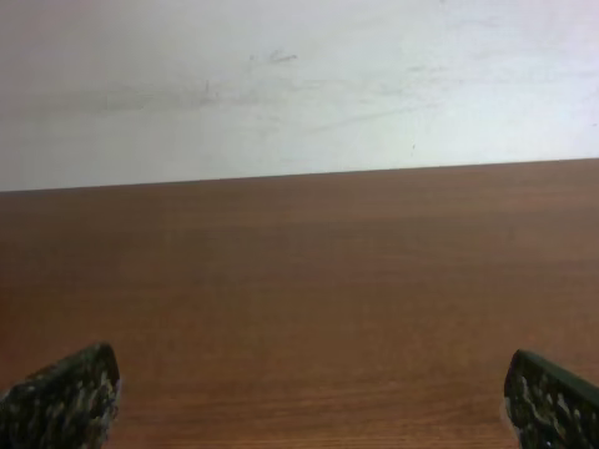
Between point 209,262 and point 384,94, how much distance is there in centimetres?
33.6

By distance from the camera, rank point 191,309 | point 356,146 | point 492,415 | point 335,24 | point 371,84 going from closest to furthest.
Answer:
point 492,415
point 191,309
point 335,24
point 371,84
point 356,146

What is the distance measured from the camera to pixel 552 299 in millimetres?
342

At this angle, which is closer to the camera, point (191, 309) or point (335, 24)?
point (191, 309)

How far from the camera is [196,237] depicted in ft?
1.61

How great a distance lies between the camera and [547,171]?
1.858 ft

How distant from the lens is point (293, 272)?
414mm

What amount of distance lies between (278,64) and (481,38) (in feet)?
0.89

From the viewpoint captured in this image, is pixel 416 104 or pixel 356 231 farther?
pixel 416 104

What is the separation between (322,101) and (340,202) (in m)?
0.15

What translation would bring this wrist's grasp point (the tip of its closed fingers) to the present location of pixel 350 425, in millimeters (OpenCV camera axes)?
(29, 98, 167)

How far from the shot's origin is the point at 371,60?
54.2cm

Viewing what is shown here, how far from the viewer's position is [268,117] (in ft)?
1.94

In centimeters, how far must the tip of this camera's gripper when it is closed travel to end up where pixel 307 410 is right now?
20.2

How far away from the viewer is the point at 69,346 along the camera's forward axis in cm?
35.2

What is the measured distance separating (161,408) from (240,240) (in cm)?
22.0

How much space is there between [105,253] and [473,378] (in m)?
0.41

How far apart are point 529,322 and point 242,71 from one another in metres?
0.46

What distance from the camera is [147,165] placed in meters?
0.64

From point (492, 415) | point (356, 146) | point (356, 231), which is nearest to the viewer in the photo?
point (492, 415)

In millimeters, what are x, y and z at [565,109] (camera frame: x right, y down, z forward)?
(385, -167, 561)

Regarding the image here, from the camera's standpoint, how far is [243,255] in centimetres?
45.0

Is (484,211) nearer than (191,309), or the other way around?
(191,309)

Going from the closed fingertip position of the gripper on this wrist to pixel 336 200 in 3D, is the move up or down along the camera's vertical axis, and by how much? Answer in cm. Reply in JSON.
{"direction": "up", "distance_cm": 6.7}

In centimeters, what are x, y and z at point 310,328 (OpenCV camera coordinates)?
(0.9, 8.8, 34.3)

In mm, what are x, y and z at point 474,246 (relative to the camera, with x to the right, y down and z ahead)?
(188, 23, 424)

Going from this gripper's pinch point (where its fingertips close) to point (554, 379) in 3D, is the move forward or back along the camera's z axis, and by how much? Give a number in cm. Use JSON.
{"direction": "back", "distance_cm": 1.9}
